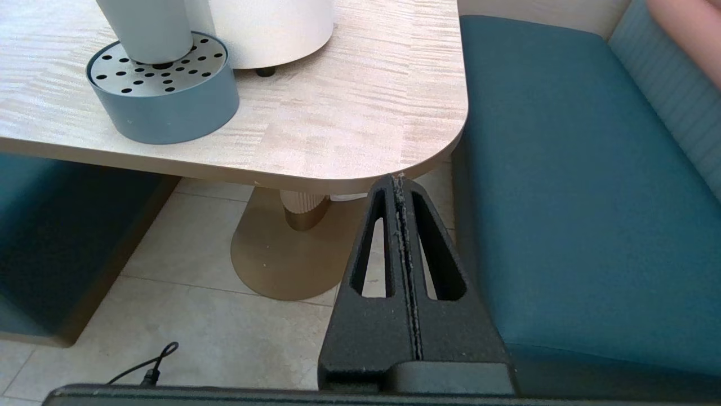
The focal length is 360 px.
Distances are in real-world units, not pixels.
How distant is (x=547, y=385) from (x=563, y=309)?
0.561 feet

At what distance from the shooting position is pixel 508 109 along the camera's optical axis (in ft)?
3.067

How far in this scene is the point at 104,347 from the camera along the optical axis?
0.941 meters

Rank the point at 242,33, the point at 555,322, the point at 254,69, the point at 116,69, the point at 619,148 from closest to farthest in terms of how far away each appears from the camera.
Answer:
the point at 116,69 < the point at 242,33 < the point at 254,69 < the point at 555,322 < the point at 619,148

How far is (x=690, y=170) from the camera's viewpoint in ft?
2.714

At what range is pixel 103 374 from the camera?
2.954 feet

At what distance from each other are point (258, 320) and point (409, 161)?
82.1 centimetres

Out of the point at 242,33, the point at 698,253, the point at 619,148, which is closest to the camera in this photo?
the point at 242,33

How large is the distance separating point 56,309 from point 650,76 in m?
1.664

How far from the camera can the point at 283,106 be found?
0.383 m

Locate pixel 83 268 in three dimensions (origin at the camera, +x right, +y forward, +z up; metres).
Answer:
(-0.677, 0.897, -0.160)

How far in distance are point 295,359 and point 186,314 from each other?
330mm

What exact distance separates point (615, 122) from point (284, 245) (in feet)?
3.189

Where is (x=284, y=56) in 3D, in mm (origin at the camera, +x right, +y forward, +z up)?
(-82, 404, 162)

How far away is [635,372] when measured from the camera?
1.842 feet

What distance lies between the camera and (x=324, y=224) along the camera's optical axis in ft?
3.941

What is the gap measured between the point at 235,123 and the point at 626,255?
0.692 metres

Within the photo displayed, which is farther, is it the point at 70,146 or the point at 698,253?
the point at 698,253

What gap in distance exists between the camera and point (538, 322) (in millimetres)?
567

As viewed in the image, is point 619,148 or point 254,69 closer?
point 254,69

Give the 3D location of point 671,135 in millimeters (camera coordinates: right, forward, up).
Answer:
(791, 916, 171)

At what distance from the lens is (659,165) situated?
82.1 centimetres
